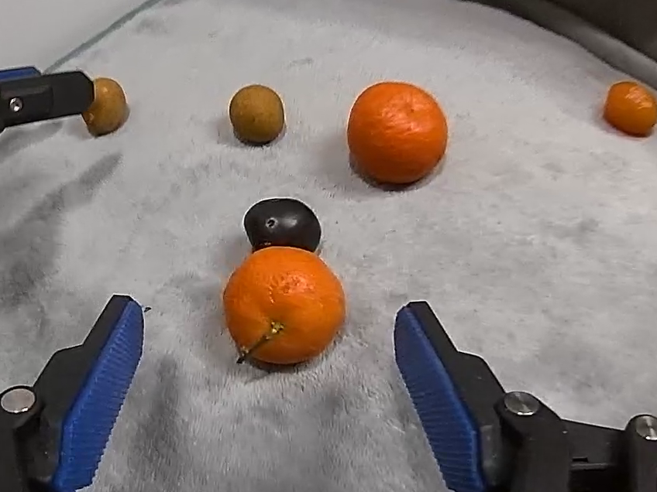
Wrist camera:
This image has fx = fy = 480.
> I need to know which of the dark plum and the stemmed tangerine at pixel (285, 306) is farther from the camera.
The dark plum.
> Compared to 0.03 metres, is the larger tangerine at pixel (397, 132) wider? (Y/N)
Y.
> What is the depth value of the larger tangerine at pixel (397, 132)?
0.172 metres.
